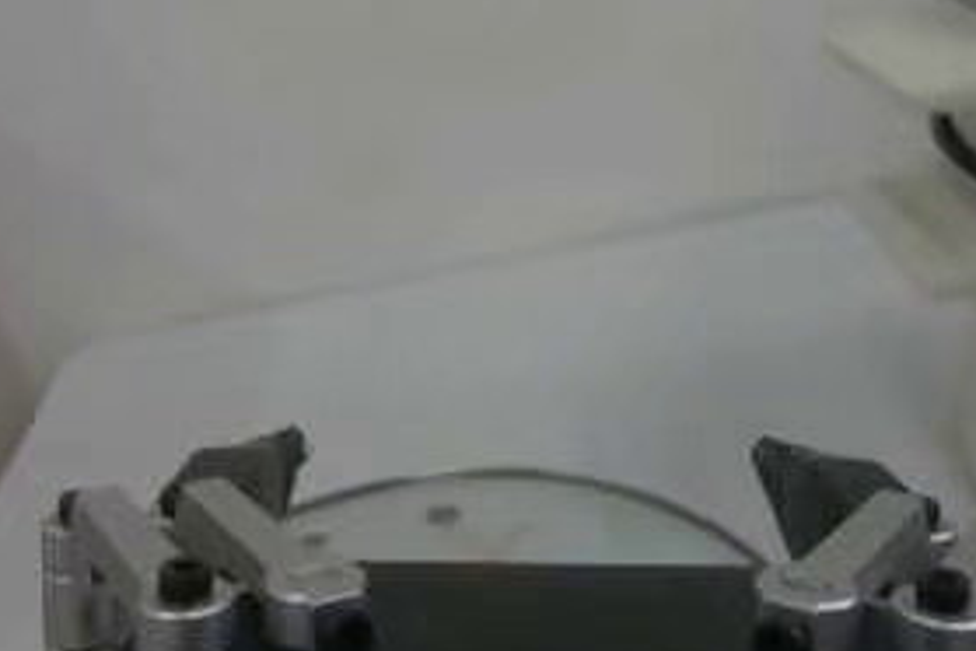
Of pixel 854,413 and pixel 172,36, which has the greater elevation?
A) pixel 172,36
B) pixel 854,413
A

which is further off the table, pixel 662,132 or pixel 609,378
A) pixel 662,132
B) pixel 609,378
A

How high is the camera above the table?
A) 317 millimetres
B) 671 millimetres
A

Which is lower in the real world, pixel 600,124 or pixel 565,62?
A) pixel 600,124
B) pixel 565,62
A

